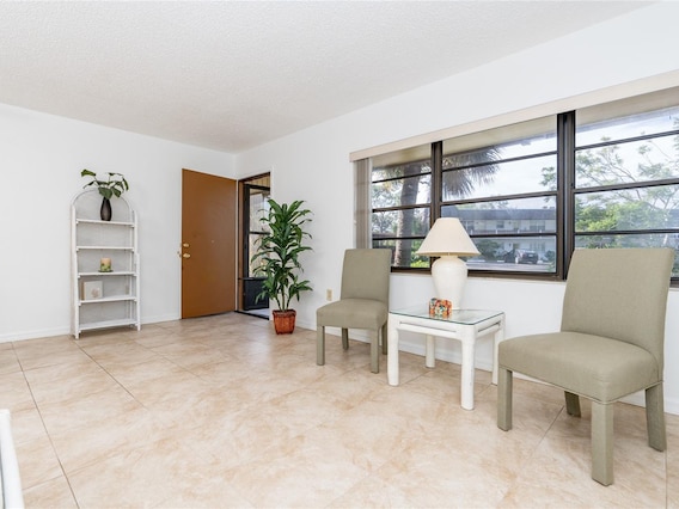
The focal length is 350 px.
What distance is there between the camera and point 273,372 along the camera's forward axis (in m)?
2.74

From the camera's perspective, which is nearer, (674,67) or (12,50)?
(674,67)

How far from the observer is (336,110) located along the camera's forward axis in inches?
148

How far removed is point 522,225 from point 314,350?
2.08m

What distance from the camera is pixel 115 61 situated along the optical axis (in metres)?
2.74

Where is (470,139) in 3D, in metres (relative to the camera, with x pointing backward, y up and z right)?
(-3.02, 0.98, 1.11)

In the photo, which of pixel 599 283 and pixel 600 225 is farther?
pixel 600 225

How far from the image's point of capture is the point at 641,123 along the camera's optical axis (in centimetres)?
227

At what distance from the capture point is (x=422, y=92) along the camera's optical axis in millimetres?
3213

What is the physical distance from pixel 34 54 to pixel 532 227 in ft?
13.0

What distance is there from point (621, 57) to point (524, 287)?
5.19 feet

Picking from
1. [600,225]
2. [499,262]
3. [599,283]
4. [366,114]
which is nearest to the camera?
[599,283]

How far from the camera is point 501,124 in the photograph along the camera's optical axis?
2.73 m

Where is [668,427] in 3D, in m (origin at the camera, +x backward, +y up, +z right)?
(-1.95, -0.94, 1.79)

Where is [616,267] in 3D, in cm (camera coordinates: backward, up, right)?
(-191, -7, 147)

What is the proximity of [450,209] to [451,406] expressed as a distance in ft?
5.51

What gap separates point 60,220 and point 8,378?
200 centimetres

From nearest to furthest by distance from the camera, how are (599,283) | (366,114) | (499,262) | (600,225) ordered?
(599,283), (600,225), (499,262), (366,114)

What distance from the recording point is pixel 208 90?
3245mm

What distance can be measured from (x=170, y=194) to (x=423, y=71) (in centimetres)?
357

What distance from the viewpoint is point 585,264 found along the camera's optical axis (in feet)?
6.69

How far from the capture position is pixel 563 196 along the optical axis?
8.29 feet

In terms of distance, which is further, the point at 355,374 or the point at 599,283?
the point at 355,374
